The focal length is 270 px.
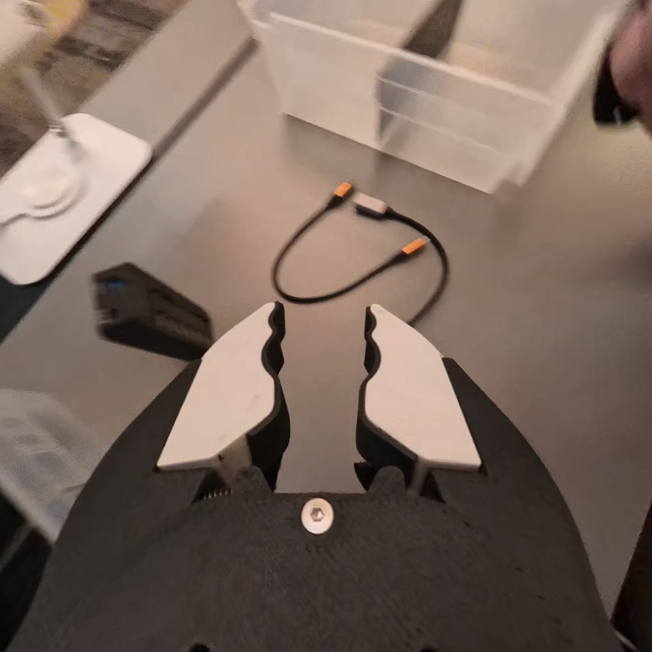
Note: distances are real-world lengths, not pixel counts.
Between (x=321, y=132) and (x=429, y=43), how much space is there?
139 millimetres

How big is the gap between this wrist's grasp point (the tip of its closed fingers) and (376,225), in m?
0.180

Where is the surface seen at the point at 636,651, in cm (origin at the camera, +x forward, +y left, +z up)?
(22.6, -25.7, -26.9)

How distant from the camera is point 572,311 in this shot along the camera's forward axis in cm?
24.1

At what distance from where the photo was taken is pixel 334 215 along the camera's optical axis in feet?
0.971

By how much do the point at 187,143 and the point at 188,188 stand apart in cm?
7.2

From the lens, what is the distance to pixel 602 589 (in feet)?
0.622

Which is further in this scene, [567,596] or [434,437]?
[434,437]

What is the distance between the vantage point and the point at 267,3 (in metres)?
0.262

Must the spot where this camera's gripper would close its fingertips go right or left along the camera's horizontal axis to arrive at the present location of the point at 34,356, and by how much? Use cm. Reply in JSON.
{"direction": "left", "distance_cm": 30.9}

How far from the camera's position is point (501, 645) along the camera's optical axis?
0.037 m

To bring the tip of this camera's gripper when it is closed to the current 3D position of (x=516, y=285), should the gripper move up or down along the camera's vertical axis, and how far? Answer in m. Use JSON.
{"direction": "up", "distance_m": 0.028}

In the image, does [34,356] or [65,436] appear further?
[34,356]

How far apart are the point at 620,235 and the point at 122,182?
54.0cm

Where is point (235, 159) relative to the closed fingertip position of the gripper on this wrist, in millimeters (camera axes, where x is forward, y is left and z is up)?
(189, 110, 194)

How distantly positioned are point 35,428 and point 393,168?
1.330 ft

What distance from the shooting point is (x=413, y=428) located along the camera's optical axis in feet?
0.228

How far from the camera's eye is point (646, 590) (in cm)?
21.3

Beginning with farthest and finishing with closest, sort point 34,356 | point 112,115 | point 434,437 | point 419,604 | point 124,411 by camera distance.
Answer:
point 112,115 > point 34,356 > point 124,411 > point 434,437 > point 419,604

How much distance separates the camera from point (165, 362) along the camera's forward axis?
0.271m

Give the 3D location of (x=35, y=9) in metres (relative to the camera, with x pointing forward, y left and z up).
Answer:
(0.211, 0.224, 0.244)

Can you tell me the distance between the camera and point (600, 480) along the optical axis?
0.206 meters

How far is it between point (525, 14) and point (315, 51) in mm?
243

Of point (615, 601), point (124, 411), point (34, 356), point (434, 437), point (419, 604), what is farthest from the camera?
point (34, 356)

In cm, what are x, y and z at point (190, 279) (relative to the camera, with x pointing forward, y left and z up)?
(29.4, 14.5, 5.0)

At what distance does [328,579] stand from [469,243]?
294 mm
